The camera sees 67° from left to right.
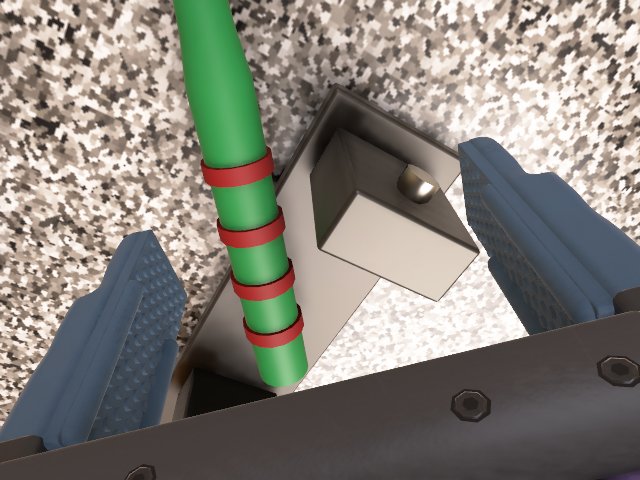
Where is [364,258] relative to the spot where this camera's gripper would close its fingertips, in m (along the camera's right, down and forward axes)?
(0.020, 0.012, 0.038)

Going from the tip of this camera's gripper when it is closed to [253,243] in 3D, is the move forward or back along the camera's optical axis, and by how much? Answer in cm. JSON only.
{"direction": "forward", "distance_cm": 6.6}

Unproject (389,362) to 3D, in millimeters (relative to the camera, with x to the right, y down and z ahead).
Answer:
(48, 85, 339)

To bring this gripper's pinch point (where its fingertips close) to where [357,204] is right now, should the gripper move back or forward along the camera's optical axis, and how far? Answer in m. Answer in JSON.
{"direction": "forward", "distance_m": 0.025}

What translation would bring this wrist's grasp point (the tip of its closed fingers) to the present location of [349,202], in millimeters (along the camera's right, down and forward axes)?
(13, -9, 25)

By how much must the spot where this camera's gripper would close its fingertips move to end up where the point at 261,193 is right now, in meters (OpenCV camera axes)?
(-0.023, -0.016, 0.060)

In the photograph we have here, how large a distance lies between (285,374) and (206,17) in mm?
177

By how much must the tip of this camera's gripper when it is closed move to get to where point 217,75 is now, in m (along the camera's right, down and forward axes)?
(-0.037, -0.058, 0.033)

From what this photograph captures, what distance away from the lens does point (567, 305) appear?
8.3 centimetres

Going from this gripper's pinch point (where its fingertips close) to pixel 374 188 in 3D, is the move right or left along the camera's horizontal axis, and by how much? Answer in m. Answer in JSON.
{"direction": "right", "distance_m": 0.023}

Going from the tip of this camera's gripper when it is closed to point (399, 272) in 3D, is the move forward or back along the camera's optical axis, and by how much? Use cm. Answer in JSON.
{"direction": "forward", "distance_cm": 4.3}

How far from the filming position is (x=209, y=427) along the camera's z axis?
6.7 cm

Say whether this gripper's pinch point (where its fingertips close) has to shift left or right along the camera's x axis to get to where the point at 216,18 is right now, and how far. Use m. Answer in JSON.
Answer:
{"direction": "left", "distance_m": 0.036}

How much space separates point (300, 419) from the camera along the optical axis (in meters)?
0.064

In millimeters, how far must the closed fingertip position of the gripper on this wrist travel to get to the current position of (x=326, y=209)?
44

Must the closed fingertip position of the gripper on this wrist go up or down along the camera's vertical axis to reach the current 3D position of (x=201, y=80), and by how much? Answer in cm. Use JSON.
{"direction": "up", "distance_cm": 5.7}

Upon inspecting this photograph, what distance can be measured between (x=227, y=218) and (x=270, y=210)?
0.064 ft

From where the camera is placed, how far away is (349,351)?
33.1 centimetres

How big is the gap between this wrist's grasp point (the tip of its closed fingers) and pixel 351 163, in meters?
0.053

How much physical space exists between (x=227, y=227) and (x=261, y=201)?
0.068 ft
